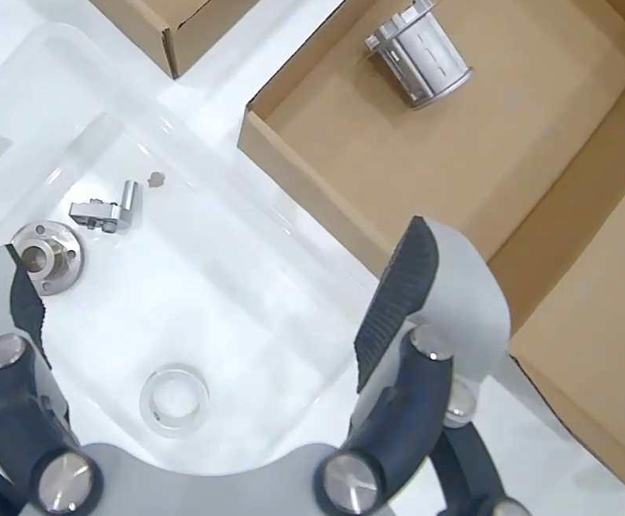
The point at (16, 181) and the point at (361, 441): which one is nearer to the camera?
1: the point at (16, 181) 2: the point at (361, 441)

2

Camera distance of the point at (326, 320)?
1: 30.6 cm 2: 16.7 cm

1

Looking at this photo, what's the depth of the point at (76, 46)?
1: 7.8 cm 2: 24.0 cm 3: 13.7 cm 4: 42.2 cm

2

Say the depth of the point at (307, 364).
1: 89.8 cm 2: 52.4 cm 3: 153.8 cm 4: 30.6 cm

4

